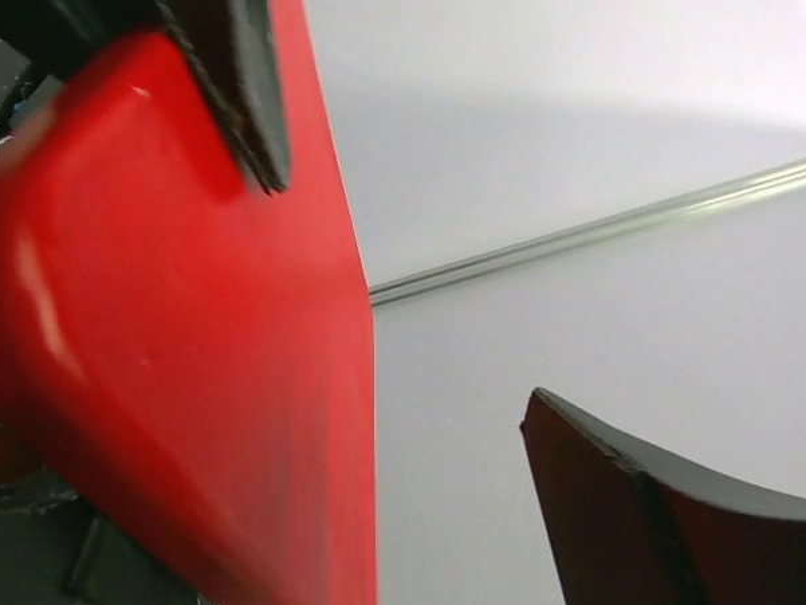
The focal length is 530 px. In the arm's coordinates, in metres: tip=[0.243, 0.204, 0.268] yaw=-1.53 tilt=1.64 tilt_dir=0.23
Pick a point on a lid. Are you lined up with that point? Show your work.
Lid: pixel (179, 362)
Where the gripper would land if lowered straight down: (320, 412)
Offset right in the picture: about -0.061 m
Offset up in the picture: about -0.046 m, after correcting for the viewing angle (in raw pixels, the point is above the landing spot)
Picture right, in the arm's axes = (cos(yaw), sin(yaw)) = (cos(-1.53), sin(-1.53)) = (0.041, -0.999)
Picture up, in the arm's axes = (-sin(yaw), cos(yaw)) = (0.999, 0.041)
Move = offset right * picture right + offset up * picture up = -0.061 * (0.041, -0.999) + (-0.046) * (0.999, 0.041) = (-0.048, 0.059) m
Target = tip + move = (0.243, 0.204) + (-0.048, 0.059) = (0.195, 0.263) m
Length of the move = sqrt((-0.048)^2 + 0.059^2) = 0.076 m
Lined up (within 0.02 m)? 0.076 >= 0.02, so no
